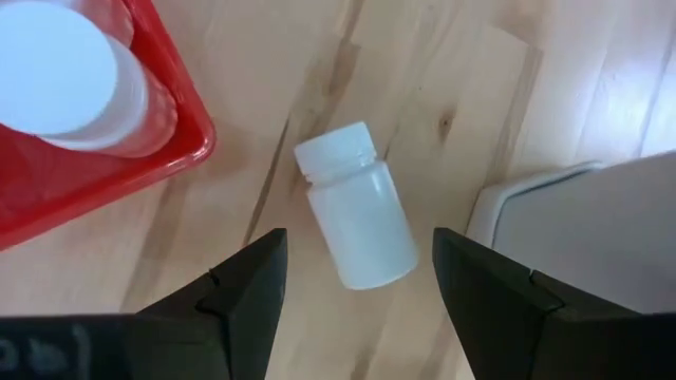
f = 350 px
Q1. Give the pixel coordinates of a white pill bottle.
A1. 357,221

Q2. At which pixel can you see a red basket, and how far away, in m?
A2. 63,179, 0.15 meters

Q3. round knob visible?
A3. No.

